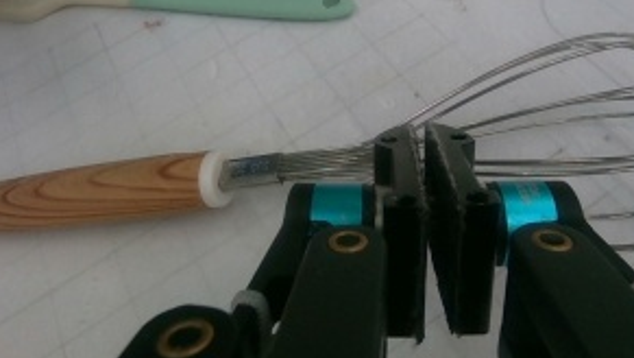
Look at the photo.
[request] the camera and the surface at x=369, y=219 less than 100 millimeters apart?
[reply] yes
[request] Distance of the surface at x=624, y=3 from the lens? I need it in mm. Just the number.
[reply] 162
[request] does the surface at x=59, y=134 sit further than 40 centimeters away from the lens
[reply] no
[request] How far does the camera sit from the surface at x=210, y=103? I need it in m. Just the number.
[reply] 0.192
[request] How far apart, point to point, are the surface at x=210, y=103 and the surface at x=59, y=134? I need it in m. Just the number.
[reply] 0.066
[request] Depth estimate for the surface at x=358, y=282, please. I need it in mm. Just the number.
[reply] 61
